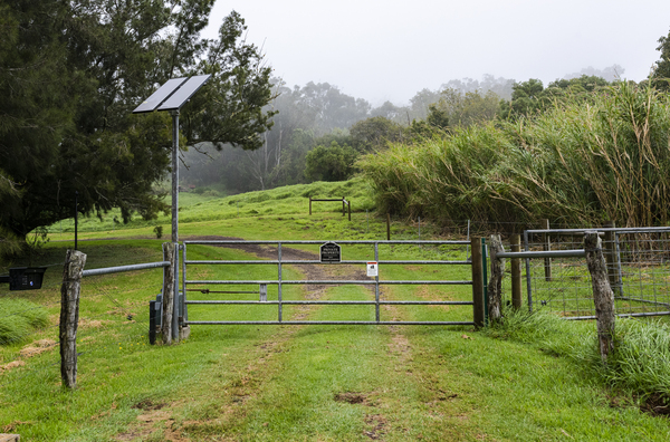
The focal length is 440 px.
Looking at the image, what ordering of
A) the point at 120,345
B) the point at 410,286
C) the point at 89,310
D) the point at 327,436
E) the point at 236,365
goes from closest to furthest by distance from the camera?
the point at 327,436 → the point at 236,365 → the point at 120,345 → the point at 89,310 → the point at 410,286

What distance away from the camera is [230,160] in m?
79.0

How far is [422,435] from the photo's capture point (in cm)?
322

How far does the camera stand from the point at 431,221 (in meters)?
18.2

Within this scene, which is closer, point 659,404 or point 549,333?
point 659,404

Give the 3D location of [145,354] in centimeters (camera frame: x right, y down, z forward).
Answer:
(-235, 166, 548)

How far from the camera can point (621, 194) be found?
9.45m

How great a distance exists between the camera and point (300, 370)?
15.3ft

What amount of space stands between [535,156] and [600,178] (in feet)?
6.68

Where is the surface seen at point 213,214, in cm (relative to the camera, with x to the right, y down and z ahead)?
(-946, -48, 3447)

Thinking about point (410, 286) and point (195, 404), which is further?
point (410, 286)

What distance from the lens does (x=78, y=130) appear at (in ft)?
48.8

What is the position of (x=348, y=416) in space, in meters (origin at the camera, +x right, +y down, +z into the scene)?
(0.11, 1.57, 3.54)

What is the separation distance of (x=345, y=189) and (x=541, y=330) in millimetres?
31561

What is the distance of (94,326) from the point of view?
750 cm

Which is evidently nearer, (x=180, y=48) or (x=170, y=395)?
(x=170, y=395)

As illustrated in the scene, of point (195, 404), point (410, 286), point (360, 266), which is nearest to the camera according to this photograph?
point (195, 404)

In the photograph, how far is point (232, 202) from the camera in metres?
43.2

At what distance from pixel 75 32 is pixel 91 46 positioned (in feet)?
2.26

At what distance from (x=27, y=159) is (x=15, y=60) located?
2380 millimetres

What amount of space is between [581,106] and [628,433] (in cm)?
1039

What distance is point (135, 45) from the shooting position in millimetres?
15414

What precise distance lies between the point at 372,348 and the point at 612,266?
5207mm
